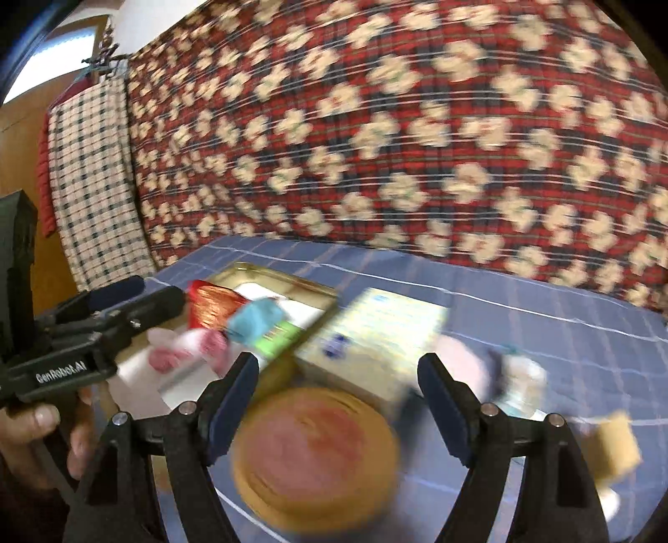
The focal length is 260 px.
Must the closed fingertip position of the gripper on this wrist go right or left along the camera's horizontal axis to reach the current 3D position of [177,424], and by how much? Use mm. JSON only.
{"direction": "left", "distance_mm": 52}

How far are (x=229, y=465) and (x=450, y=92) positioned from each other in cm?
52.3

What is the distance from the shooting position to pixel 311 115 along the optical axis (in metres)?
0.377

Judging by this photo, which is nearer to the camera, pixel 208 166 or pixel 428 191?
pixel 428 191

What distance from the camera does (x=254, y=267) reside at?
376 millimetres

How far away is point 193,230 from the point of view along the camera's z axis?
75.3cm

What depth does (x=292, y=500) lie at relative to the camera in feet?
0.358

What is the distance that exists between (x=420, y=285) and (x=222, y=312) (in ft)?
0.933

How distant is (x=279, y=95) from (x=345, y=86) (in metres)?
0.133

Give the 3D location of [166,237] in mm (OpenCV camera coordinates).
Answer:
(-652, -192, 811)

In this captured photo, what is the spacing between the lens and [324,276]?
16.76 inches

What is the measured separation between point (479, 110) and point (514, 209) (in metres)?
0.170

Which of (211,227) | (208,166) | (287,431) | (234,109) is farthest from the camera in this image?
(211,227)

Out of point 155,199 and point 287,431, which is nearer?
point 287,431

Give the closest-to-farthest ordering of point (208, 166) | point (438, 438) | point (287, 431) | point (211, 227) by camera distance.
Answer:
point (287, 431)
point (438, 438)
point (208, 166)
point (211, 227)

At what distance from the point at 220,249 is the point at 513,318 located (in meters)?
0.625

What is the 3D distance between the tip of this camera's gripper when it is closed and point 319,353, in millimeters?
89

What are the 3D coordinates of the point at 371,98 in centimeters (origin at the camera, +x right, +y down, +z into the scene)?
(5.5, -29.9, 32.4)

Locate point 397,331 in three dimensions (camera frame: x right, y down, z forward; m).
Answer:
(0.054, 0.039, 0.225)

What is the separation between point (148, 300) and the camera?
11.2 cm

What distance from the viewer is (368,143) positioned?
37.3 centimetres

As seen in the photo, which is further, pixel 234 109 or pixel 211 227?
pixel 211 227

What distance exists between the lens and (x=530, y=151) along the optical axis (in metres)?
0.267

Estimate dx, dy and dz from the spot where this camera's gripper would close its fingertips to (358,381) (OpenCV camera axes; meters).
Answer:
(0.015, 0.035, 0.056)

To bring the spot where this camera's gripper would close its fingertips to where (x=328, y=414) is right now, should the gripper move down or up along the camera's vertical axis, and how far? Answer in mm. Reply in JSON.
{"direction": "down", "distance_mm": 50}

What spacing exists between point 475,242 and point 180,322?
0.493m

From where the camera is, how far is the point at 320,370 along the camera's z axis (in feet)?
0.669
